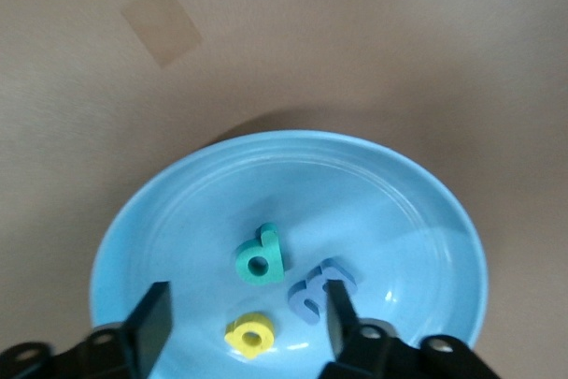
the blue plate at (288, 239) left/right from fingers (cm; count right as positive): 2
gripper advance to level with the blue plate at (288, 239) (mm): 25
